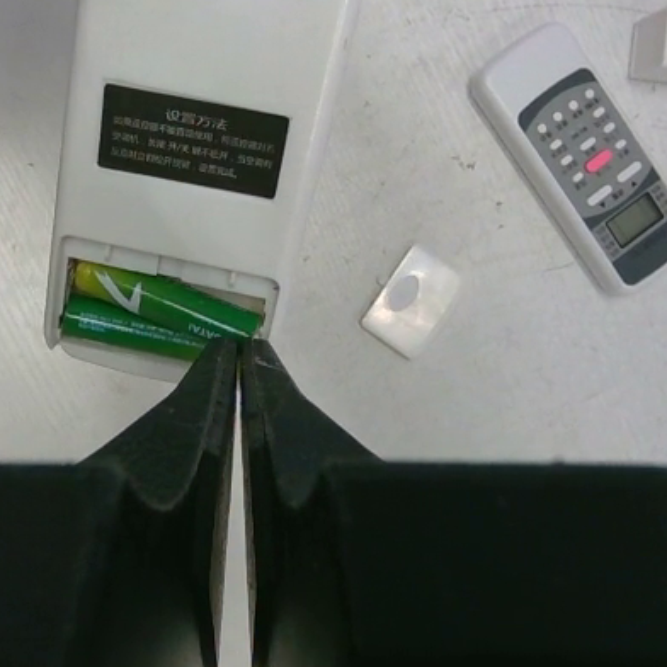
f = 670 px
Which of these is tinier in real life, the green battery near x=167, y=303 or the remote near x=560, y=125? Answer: The green battery.
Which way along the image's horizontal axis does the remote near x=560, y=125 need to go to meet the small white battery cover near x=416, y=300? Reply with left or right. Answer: Left.
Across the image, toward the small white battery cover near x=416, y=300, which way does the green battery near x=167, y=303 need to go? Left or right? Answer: Right.
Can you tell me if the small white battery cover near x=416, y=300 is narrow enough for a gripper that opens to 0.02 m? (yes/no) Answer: No.
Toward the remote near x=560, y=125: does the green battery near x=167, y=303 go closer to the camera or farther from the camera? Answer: Farther.
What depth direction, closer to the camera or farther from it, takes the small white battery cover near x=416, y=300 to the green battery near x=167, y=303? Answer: Closer.
